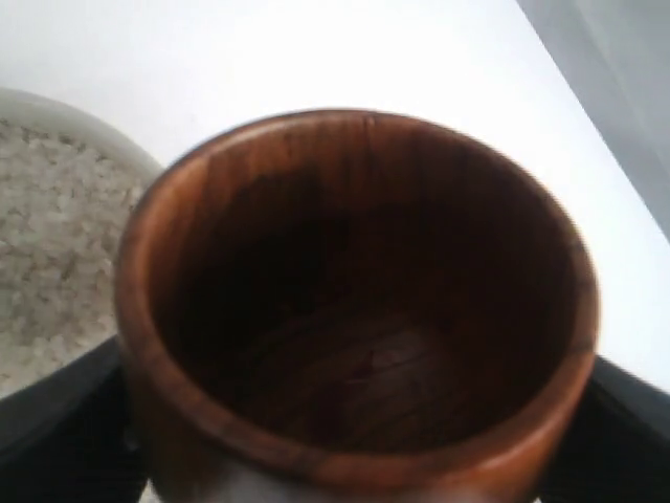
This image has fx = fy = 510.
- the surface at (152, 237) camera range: 8.0 centimetres.
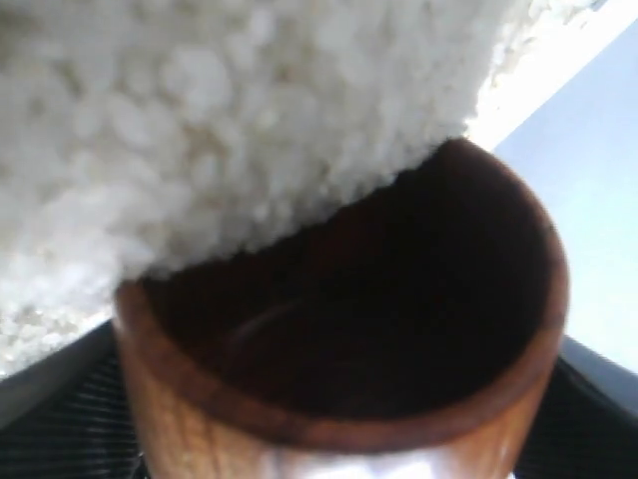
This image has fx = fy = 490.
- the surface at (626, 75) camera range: 43.0 centimetres.
